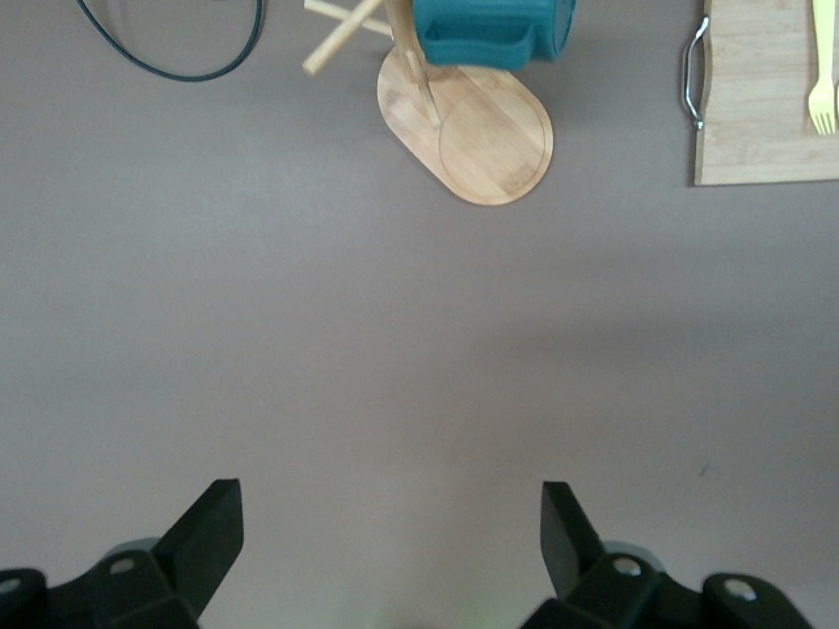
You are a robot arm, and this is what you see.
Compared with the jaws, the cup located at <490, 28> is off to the right.
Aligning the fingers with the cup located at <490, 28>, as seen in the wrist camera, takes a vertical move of 24.2 cm up.
